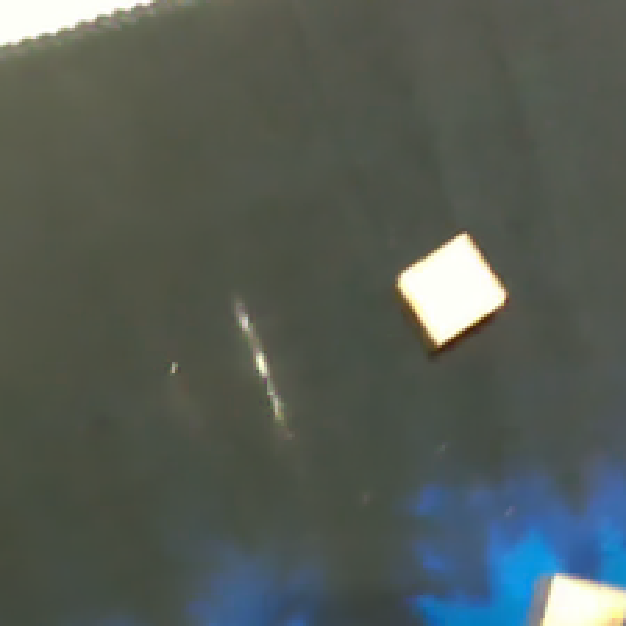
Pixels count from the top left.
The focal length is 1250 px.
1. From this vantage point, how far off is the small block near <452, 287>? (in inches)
18.9in
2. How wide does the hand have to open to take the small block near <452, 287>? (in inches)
1.3in
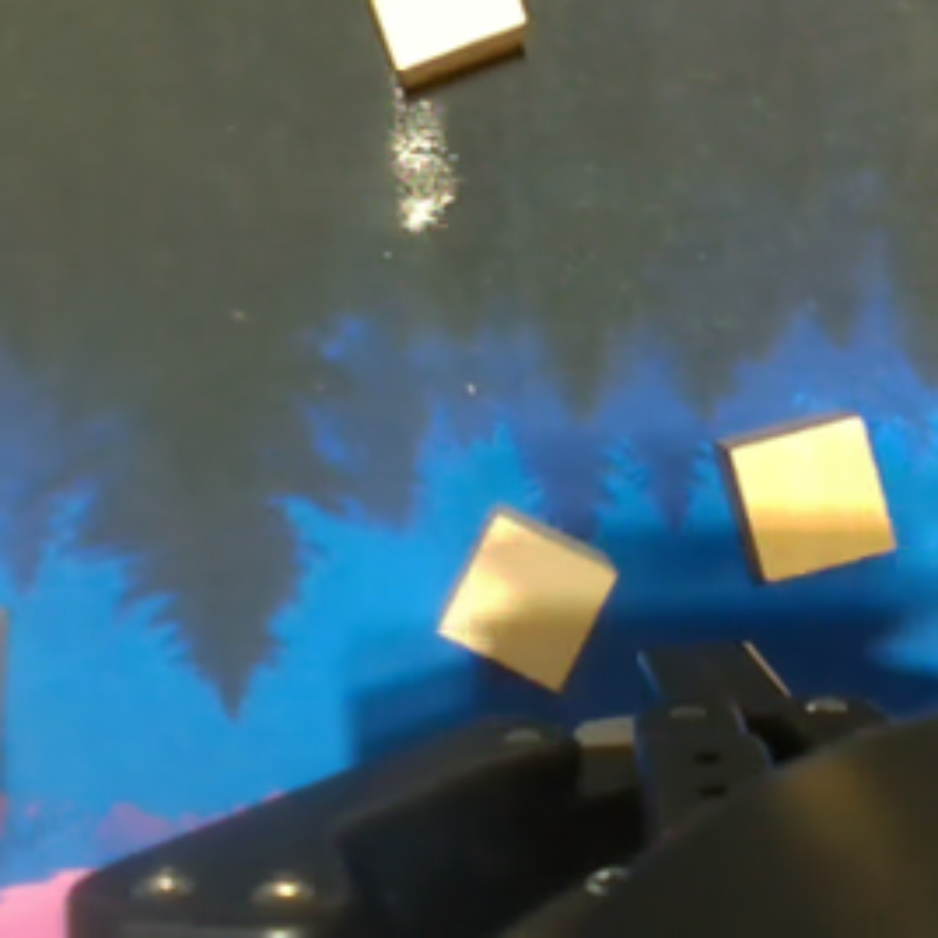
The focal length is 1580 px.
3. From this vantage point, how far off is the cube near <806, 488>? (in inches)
13.6in
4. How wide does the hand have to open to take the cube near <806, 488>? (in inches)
1.2in
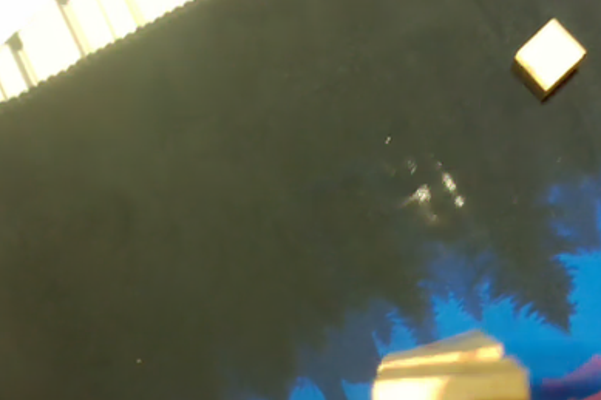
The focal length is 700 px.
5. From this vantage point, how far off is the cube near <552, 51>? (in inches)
17.1in
